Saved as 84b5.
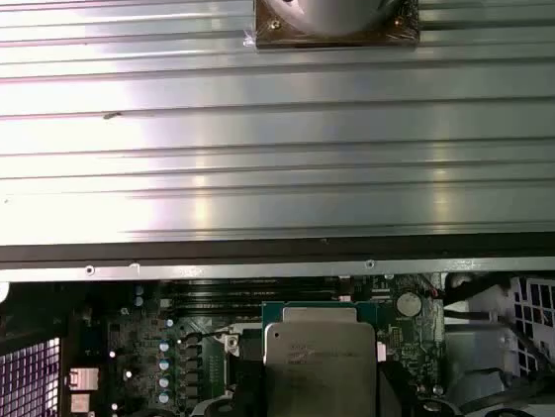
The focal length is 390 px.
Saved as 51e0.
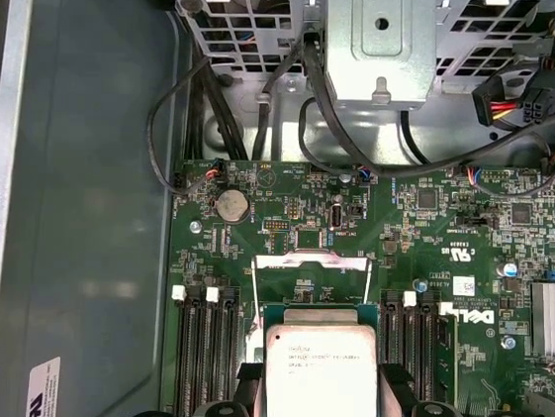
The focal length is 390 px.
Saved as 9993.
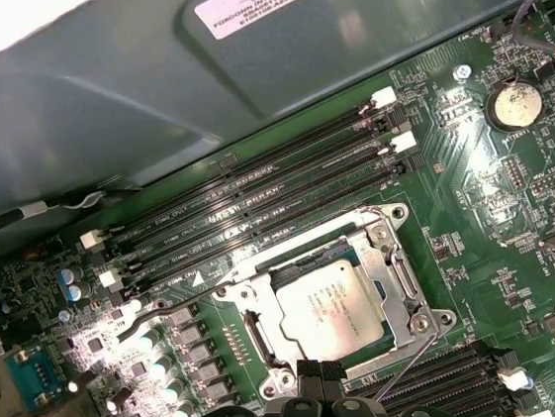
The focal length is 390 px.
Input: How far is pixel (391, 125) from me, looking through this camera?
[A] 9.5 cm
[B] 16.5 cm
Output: B
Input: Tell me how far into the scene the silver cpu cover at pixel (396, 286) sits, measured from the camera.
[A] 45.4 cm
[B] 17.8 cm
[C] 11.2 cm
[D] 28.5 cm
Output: B
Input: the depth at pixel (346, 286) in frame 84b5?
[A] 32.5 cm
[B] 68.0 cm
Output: A
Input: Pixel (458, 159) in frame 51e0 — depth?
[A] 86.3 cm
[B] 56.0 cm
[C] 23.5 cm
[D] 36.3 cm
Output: C
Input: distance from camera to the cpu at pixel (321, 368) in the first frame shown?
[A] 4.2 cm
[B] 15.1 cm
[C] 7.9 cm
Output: B
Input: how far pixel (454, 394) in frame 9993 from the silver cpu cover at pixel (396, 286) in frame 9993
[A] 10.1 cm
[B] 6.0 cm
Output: B
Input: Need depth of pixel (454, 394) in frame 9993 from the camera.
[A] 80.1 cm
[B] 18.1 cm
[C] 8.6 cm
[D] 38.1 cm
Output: B
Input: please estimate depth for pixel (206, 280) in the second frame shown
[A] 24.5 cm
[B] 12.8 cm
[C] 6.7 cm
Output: A
